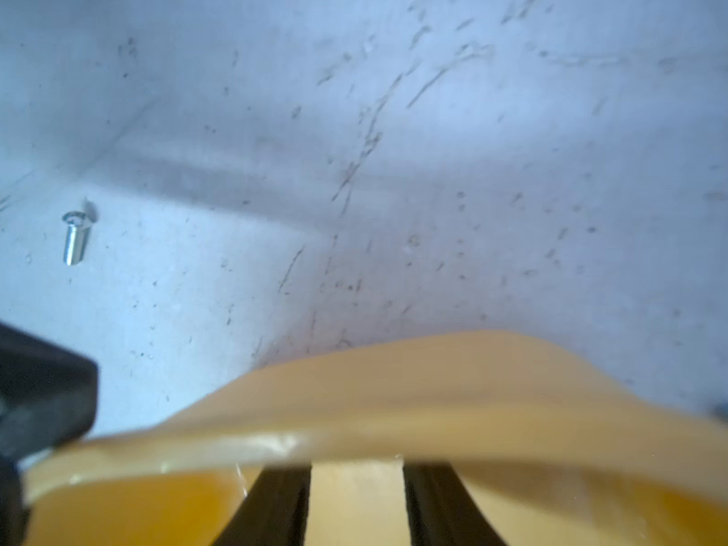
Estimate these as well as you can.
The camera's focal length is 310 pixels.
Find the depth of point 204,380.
Around 128 mm.
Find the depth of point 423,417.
Around 97 mm.
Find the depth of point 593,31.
Around 82 mm.
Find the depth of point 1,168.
Around 144 mm.
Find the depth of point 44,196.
Around 139 mm.
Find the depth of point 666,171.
Around 82 mm.
